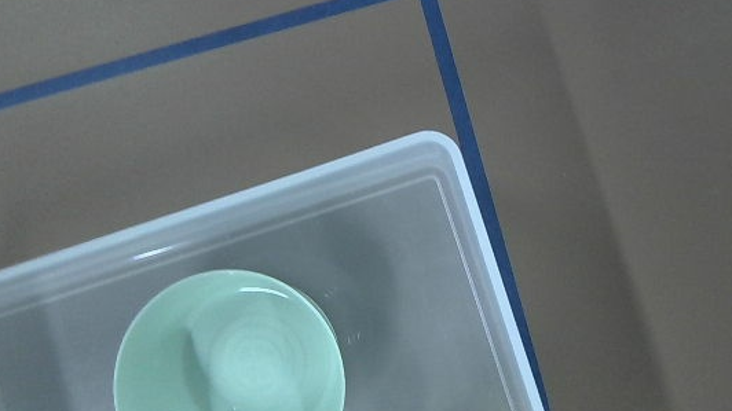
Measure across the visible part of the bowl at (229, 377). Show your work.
Actual size ≈ 12.3 cm
Opposite edges: (114, 377), (344, 377)
Apparent size = 344 − 114 = 230 px
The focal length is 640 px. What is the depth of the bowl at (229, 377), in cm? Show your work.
Distance = focal length × actual size / apparent size = 640 × 12.3 / 230 = 34.2 cm
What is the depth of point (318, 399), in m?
0.36
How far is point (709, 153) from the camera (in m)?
0.36
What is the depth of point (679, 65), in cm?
36.7
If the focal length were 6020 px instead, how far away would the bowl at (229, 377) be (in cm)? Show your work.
Distance = focal length × actual size / apparent size = 6020 × 12.3 / 230 = 321.9 cm
